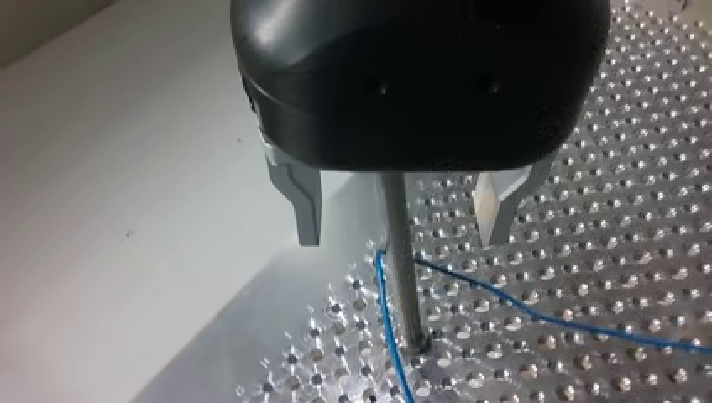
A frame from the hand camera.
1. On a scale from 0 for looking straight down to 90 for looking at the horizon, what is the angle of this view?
42°
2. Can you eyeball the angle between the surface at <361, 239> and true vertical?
90°
